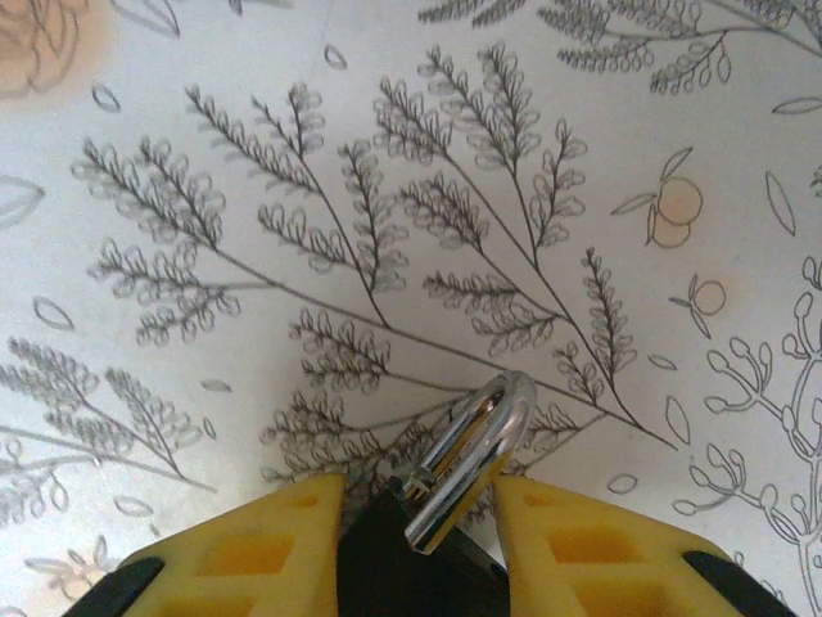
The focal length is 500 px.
Wrist-cam up/down from the gripper's centerline toward the padlock located at (469, 444): Up.
